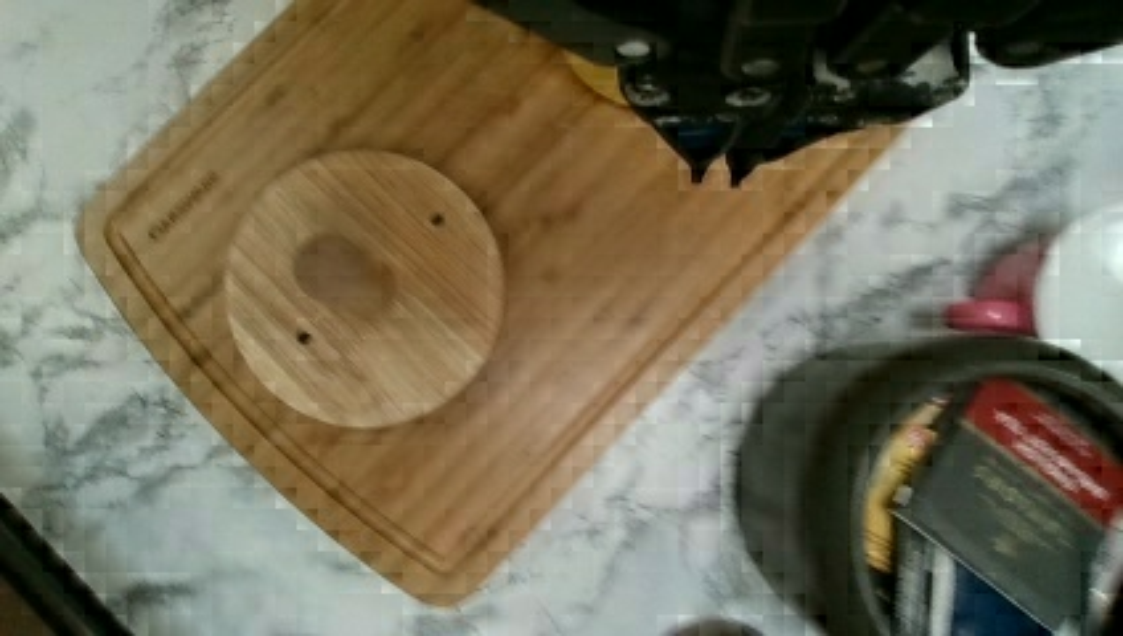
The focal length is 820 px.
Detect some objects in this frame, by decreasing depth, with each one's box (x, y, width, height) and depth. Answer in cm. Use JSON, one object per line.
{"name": "wooden cutting board", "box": [79, 0, 814, 604], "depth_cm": 45.4}
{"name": "yellow round object", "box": [567, 53, 61, 53], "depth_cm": 43.5}
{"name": "red mug", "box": [946, 236, 105, 101], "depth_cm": 43.3}
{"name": "round wooden lid", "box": [225, 151, 278, 276], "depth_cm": 36.9}
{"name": "dark gray pot", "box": [736, 337, 387, 299], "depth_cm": 34.7}

